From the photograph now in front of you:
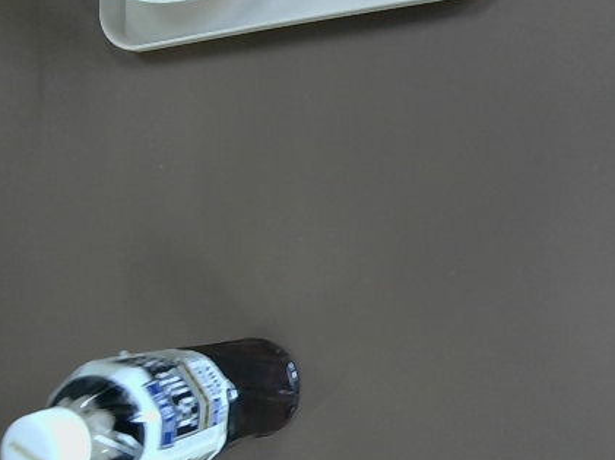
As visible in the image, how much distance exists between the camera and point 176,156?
0.485 metres

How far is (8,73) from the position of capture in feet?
1.754

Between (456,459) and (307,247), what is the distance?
0.163m

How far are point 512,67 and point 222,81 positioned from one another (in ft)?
0.649

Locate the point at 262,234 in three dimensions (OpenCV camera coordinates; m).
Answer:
(-0.031, 0.003, 0.459)

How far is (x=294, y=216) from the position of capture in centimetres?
45.4

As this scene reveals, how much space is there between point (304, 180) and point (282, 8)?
0.404 ft

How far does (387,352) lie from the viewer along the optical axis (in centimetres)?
42.6

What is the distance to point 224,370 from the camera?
34.3cm

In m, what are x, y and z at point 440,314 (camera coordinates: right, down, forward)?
(0.083, 0.053, 0.420)

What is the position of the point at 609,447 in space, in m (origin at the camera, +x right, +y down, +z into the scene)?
(0.175, 0.126, 0.384)

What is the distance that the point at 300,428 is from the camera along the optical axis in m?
0.436

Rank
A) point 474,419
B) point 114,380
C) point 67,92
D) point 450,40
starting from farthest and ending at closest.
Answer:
point 67,92
point 450,40
point 474,419
point 114,380

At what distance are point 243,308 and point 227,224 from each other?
5.9cm

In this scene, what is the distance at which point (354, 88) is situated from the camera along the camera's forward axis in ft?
1.489

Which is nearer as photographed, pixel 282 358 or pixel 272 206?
pixel 282 358

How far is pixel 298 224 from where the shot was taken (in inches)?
17.84

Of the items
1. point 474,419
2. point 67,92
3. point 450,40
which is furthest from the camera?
point 67,92

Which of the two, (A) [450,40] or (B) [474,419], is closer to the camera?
(B) [474,419]

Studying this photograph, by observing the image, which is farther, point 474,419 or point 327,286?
point 327,286

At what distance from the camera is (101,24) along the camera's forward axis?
50.6 centimetres

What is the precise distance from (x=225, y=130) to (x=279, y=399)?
0.191 meters

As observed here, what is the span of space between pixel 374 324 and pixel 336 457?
0.288 ft
